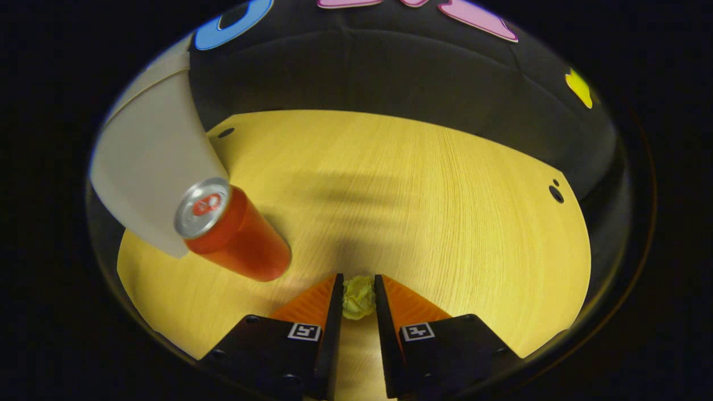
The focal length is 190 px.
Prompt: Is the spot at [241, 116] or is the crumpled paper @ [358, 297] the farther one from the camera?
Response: That's the spot at [241, 116].

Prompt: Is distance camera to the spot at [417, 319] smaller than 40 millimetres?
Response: No.

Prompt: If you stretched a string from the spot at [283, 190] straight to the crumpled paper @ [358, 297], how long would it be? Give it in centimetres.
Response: About 20.9 centimetres, straight-line.

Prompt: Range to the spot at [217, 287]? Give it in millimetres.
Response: Its depth is about 158 millimetres.

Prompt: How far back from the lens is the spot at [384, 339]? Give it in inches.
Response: Roughly 2.4 inches.

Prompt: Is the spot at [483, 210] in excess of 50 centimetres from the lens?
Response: No.

